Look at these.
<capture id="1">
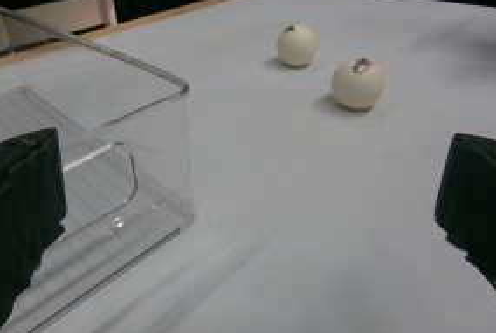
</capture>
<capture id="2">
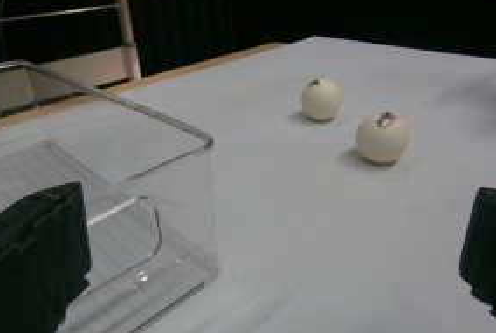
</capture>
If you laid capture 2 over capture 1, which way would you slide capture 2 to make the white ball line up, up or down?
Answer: up
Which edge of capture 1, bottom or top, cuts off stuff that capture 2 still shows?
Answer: top
